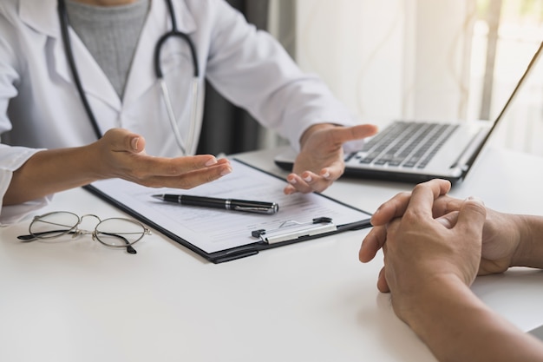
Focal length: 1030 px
The estimated width of the black pen at (221, 203) is 0.010 m.
The estimate for the length of the black clipboard at (256, 234) is 0.306 m.
The eyeglasses at (101, 232) appears at a camera distance of 1.119 m.
